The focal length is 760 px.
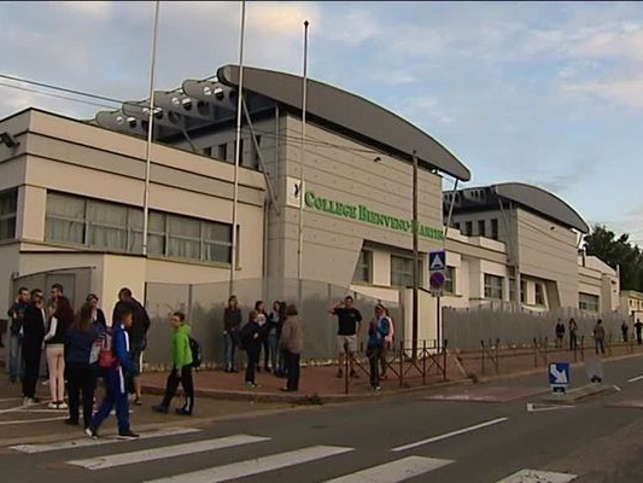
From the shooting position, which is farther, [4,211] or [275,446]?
[4,211]

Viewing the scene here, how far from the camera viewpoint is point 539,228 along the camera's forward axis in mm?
55496

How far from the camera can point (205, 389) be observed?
51.4ft

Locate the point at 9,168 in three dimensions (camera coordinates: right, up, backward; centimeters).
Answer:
(-921, 215, -2230)

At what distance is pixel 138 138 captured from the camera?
82.4 feet

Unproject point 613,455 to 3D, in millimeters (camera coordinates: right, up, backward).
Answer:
(3533, -2592, -9265)

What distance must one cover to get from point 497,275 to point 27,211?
114 feet

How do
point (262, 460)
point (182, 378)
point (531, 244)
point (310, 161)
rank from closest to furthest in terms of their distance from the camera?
point (262, 460)
point (182, 378)
point (310, 161)
point (531, 244)

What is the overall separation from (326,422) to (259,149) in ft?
62.8

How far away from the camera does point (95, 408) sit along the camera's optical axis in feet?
42.5

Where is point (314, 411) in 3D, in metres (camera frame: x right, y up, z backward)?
(-0.14, -3.20, -14.37)

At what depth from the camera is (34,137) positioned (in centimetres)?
2177

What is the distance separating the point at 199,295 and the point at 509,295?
117 feet

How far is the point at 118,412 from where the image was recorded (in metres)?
10.3

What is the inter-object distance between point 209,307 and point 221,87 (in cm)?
1324

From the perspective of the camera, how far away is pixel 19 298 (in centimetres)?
1401

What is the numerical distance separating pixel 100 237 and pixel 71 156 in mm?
2675

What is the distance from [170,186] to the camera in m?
25.7

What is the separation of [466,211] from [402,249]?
18624 mm

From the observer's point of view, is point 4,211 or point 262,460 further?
point 4,211

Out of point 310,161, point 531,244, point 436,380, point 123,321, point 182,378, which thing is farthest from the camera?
point 531,244

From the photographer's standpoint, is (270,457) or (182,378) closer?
(270,457)

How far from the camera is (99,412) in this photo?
1034 cm
